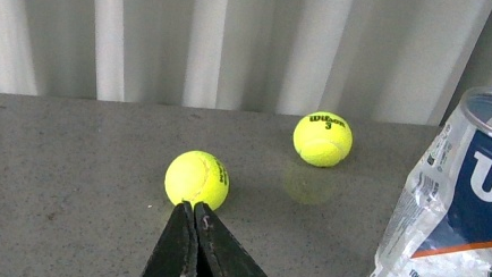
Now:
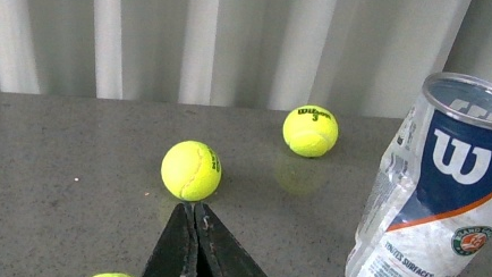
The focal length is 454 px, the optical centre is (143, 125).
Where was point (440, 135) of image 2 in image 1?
[481, 158]
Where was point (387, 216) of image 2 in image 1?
[412, 241]
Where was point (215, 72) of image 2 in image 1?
[222, 74]
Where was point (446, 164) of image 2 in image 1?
[486, 190]
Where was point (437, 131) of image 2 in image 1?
[477, 153]
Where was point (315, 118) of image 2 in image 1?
[328, 126]
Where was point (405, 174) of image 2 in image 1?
[434, 196]
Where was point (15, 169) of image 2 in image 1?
[10, 178]
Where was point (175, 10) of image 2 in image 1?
[180, 10]
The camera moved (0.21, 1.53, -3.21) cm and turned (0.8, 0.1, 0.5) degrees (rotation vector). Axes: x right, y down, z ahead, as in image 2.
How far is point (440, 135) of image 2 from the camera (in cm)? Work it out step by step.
Match in image 1: (481, 158)
Lens distortion: small
Corrected for the turn = (481, 158) rotated by (-0.8, -0.1, -0.5) degrees = (480, 161)
Parallax in x = 480 - 440 = 40 px
Pixels from centre = 480 - 143 = 337 px
Depth = (focal length · move right - pixels from centre · move ahead) / parallax = (454 · 0.21 - 337 · (-3.21)) / 40 = (95.34 - (-1081.77)) / 40 = 1177.11 / 40 = 29.4 cm
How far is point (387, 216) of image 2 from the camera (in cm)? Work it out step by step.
Match in image 1: (412, 241)
Lens distortion: small
Corrected for the turn = (412, 241) rotated by (-0.8, -0.1, -0.5) degrees = (413, 245)
Parallax in y = 245 - 216 = 29 px
Pixels from centre = 245 - 125 = 120 px
Depth = (focal length · move down - pixels from centre · move ahead) / parallax = (454 · 1.53 - 120 · (-3.21)) / 29 = (694.62 - (-385.2)) / 29 = 1079.82 / 29 = 37.2 cm
